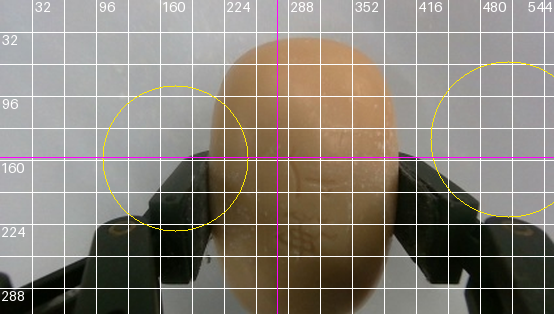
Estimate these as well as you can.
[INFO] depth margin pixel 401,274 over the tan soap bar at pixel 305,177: 48 mm
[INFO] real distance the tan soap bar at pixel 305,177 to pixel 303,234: 16 mm
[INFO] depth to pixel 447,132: 115 mm
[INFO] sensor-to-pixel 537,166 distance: 116 mm
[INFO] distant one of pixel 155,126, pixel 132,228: Pixel 155,126
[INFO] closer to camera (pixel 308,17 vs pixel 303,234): Pixel 303,234
